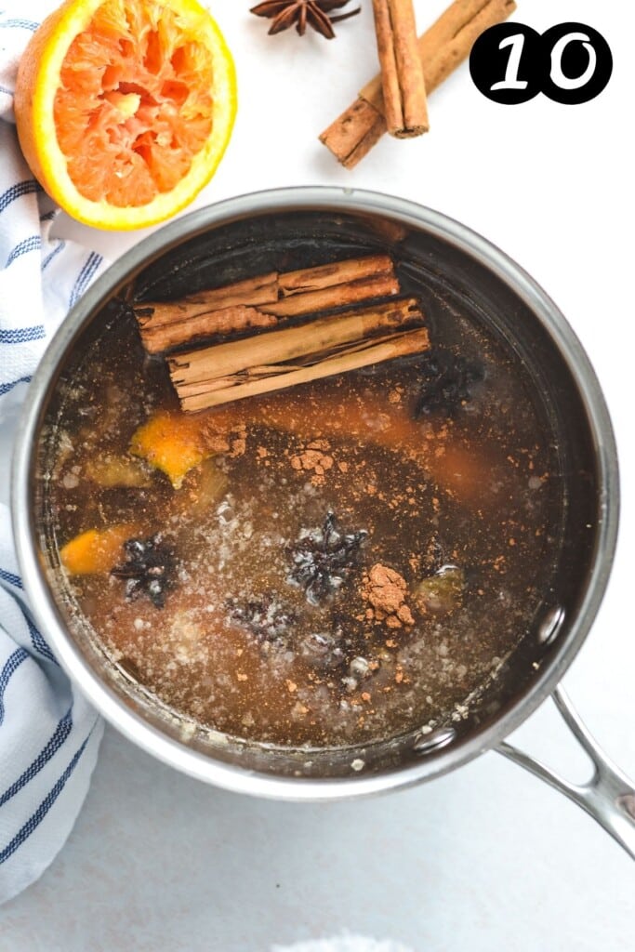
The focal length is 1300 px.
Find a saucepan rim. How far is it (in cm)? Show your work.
Pixel: (254, 210)
Edges: (188, 772), (435, 210)
Span in the image = √((435 − 188)² + (772 − 210)²) = 614 px
Actual span ≈ 18.9 cm
Distance from the camera = focal length × actual span / span in the image = 1300 × 18.9 / 614 = 40.0 cm
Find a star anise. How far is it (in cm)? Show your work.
Pixel: (324, 559)
Edges: (304, 589), (360, 529)
Span in the image = √((360 − 304)² + (589 − 529)²) = 82 px
Actual span ≈ 2.7 cm
Distance from the camera = focal length × actual span / span in the image = 1300 × 2.7 / 82 = 42.8 cm
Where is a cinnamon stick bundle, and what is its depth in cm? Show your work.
Pixel: (264, 302)
Edges: (140, 330), (393, 271)
Span in the image = √((393 − 140)² + (330 − 271)²) = 260 px
Actual span ≈ 8.4 cm
Distance from the camera = focal length × actual span / span in the image = 1300 × 8.4 / 260 = 42.0 cm
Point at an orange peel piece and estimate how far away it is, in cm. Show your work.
Pixel: (171, 443)
Edges: (138, 429), (205, 459)
Span in the image = √((205 − 138)² + (459 − 429)²) = 73 px
Actual span ≈ 2.3 cm
Distance from the camera = focal length × actual span / span in the image = 1300 × 2.3 / 73 = 41.0 cm
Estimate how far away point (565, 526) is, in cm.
42.8
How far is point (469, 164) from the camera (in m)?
0.443
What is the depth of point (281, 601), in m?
0.417
